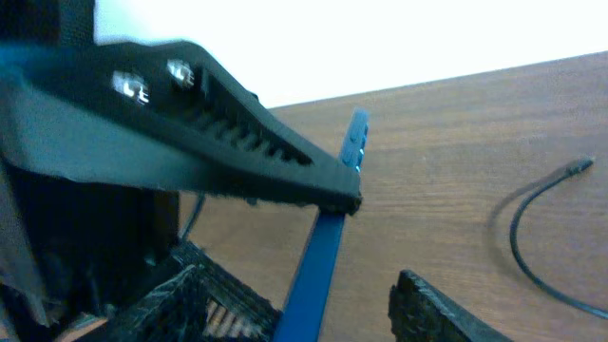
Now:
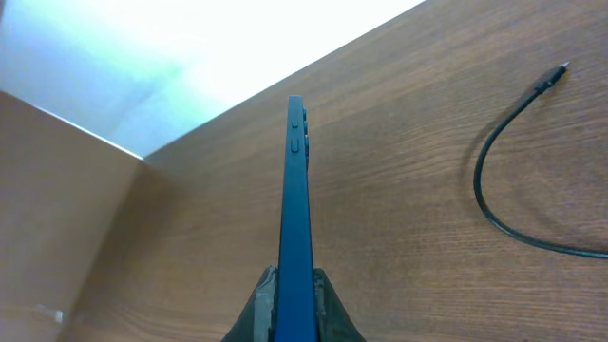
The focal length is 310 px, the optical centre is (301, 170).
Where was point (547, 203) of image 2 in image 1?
[569, 268]
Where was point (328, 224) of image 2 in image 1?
[347, 241]
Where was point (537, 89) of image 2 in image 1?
[569, 172]
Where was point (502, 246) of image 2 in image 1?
[524, 296]
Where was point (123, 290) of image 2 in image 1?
hidden
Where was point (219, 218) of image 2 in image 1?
[221, 210]
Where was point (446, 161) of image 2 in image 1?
[476, 211]
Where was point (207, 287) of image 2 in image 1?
hidden
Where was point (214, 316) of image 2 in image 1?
hidden
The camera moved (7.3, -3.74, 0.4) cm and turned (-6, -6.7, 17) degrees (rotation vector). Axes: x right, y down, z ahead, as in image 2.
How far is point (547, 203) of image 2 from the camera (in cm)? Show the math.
In image 1: (569, 268)
Lens distortion: small
Corrected for the turn = (569, 268) rotated by (6, 6.7, -17) degrees = (649, 147)
Disparity in x = 649 − 547 = 102 px
Pixels from centre = 649 − 301 = 348 px
Depth = (focal length × move right − pixels from centre × move ahead) / disparity = (310 × 7.3 − 348 × 0.4) / 102 = (2263 − 139.2) / 102 = 2123.8 / 102 = 20.8 cm
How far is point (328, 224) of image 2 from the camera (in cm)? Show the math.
In image 1: (347, 241)
Lens distortion: small
Corrected for the turn = (347, 241) rotated by (6, 6.7, -17) degrees = (398, 187)
Disparity in x = 398 − 328 = 70 px
Pixels from centre = 398 − 301 = 97 px
Depth = (focal length × move right − pixels from centre × move ahead) / disparity = (310 × 7.3 − 97 × 0.4) / 70 = (2263 − 38.8) / 70 = 2224.2 / 70 = 31.8 cm
